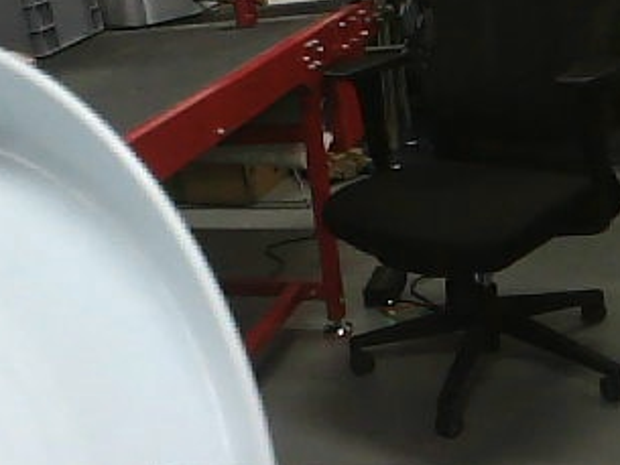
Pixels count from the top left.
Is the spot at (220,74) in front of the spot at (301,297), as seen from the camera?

yes

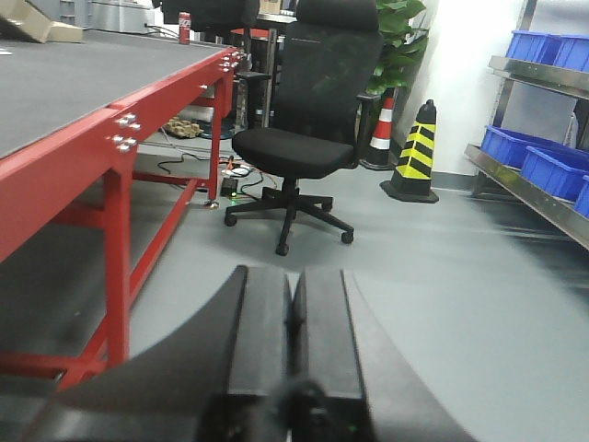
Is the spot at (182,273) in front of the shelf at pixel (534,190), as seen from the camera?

yes

